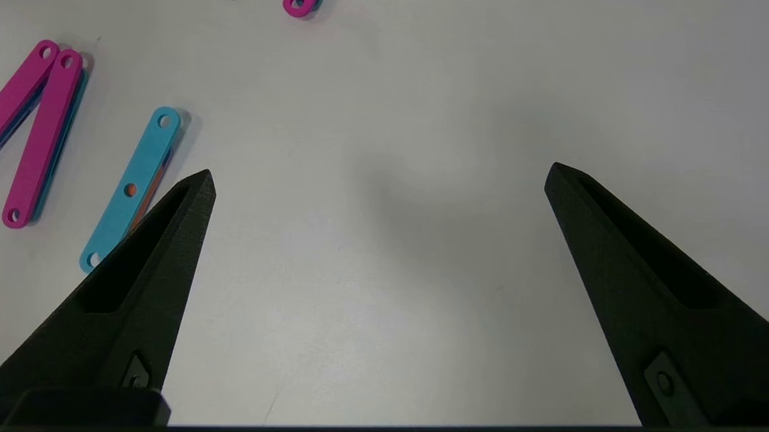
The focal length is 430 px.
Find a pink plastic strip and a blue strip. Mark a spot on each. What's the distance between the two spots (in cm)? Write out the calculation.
Pink plastic strip: pixel (65, 74), depth ≈ 29.8 cm
Blue strip: pixel (150, 155), depth ≈ 28.0 cm
Difference across the image ≈ 9.0 cm
Depth difference = 29.8 - 28.0 = 1.8 cm
Total distance = √(difference across the image² + depth difference²) = √(9.0² + 1.8²) = 9.2 cm
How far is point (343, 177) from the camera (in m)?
0.270
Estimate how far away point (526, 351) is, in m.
0.240
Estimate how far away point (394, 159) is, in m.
0.267
